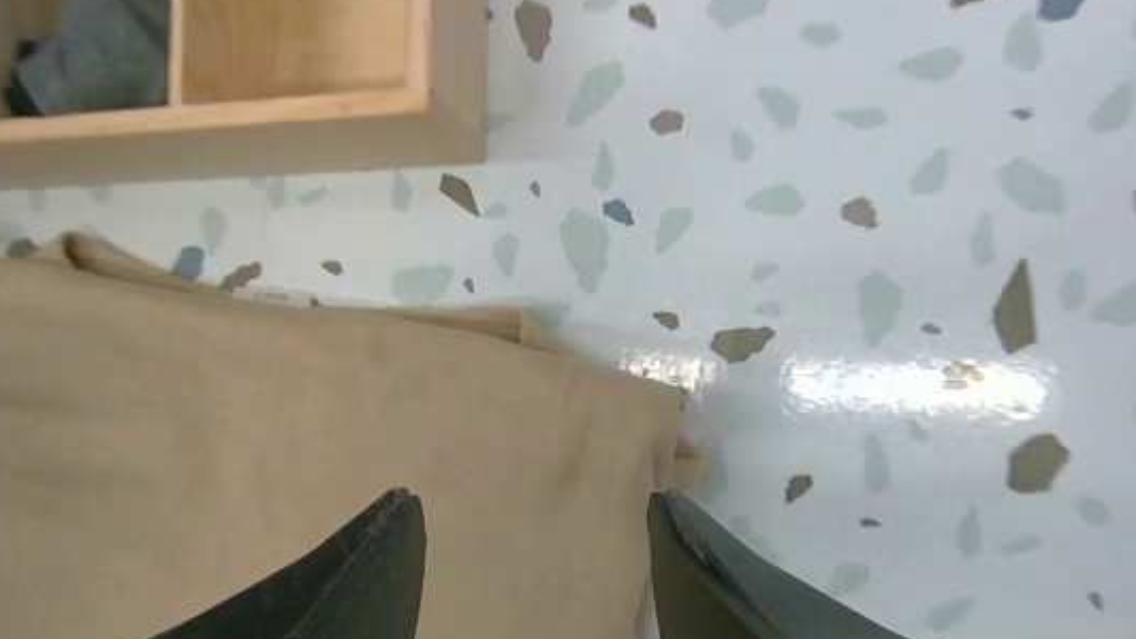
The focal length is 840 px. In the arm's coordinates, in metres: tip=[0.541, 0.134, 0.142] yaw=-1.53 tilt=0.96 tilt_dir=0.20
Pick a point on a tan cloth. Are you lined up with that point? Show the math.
Tan cloth: at (135, 439)
Going straight down, the gripper lands at: (620, 488)
Offset right in the picture ≈ -0.179 m
Offset up in the picture ≈ 0.017 m
Picture right, in the arm's axes = (cos(yaw), sin(yaw)) = (cos(-1.53), sin(-1.53)) = (0.041, -0.999)
Picture up, in the arm's axes = (-sin(yaw), cos(yaw)) = (0.999, 0.041)
Move = offset right × picture right + offset up × picture up = -0.179 × (0.041, -0.999) + 0.017 × (0.999, 0.041) = (0.010, 0.180) m
Target = tip + move = (0.541, 0.134) + (0.010, 0.180) = (0.551, 0.314) m
Length of the move = √(0.010² + 0.180²) = 0.180 m
Lined up (within 0.02 m)? 0.180 ≥ 0.02, so no
